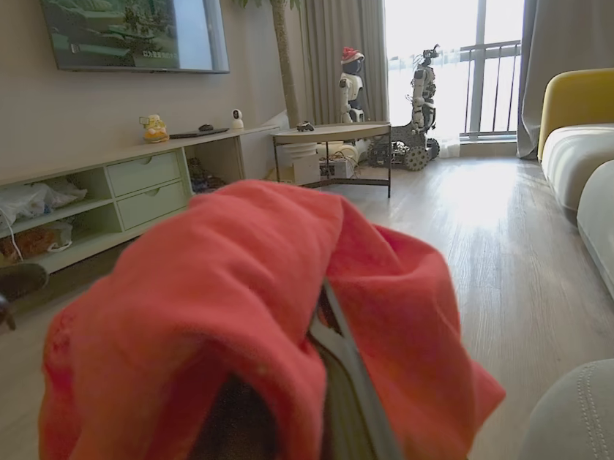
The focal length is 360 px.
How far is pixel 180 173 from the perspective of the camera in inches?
72.52

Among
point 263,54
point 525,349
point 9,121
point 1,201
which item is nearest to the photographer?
point 525,349

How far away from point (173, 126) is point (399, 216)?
145.2 cm

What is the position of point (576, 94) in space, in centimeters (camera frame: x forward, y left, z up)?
(226.0, -166.5, 83.9)

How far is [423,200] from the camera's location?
2220 mm

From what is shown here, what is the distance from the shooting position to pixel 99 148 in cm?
181.1

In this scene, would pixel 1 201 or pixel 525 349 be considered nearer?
pixel 525 349

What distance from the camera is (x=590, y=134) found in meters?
1.78

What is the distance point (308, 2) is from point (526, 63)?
2.00m

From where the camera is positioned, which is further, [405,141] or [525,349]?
[405,141]

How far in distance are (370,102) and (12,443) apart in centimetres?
351.8

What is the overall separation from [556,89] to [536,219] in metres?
1.16

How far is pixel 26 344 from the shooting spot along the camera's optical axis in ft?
3.65

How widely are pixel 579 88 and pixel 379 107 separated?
1.66m

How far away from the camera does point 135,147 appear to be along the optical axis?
5.893ft

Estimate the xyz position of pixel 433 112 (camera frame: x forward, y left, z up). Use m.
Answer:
(3.126, -1.078, 1.000)

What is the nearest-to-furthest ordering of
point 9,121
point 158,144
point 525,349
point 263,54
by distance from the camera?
point 525,349 < point 9,121 < point 158,144 < point 263,54

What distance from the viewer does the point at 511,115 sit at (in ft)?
10.84

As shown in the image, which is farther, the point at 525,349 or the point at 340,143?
the point at 340,143

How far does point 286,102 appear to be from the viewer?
9.681 ft

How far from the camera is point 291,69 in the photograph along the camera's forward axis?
286.9 centimetres

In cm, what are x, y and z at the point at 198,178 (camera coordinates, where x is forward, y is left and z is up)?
(220.1, 66.4, 31.3)

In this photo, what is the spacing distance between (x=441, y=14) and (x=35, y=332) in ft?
12.59
